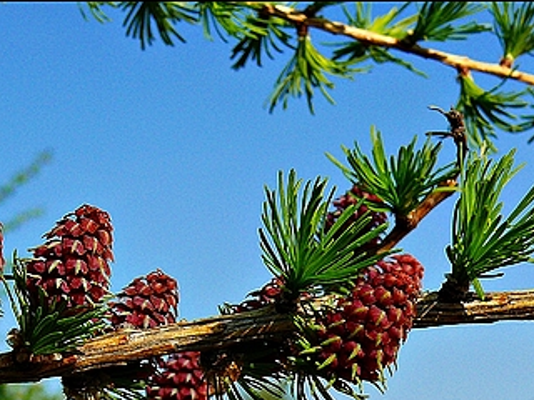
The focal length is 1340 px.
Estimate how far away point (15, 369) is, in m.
0.290
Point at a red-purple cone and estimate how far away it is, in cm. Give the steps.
Position in the image: (371, 320)
Endpoints: (336, 375), (413, 257)
Size in pixels = √((413 - 336)² + (375 - 257)²) = 141 px
Real size ≈ 3.0 cm
Depth = focal length · real size / size in pixels = 1340 · 3.0 / 141 = 28.5 cm
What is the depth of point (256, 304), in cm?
30.4
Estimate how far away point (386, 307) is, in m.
0.283
